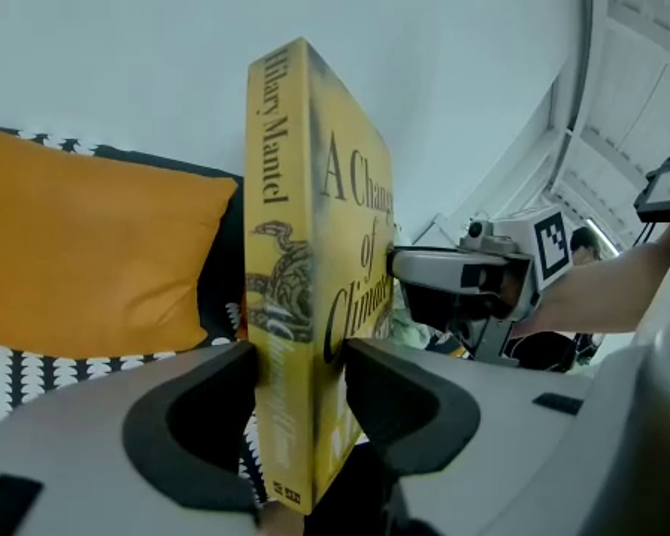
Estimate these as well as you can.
less depth (the point at (184, 78) vs the book at (303, 194)) ... book at (303, 194)
the point at (381, 206) distance from lens (cm) ... 16.2
camera depth of the point at (293, 418) (cm) ... 10.3
the point at (215, 90) camera depth (cm) ... 32.9
